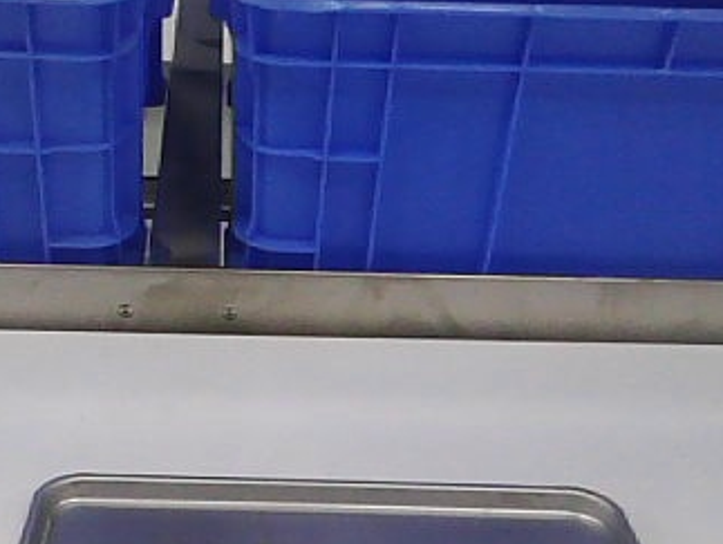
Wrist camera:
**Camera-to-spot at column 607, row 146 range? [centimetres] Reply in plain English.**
About 58.2 cm from the camera.

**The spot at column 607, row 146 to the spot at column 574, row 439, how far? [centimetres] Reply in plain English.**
Around 15.4 cm, point to point.

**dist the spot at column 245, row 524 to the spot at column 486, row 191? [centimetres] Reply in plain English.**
Just about 23.9 cm.

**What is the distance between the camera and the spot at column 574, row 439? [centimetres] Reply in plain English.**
About 52.4 cm from the camera.

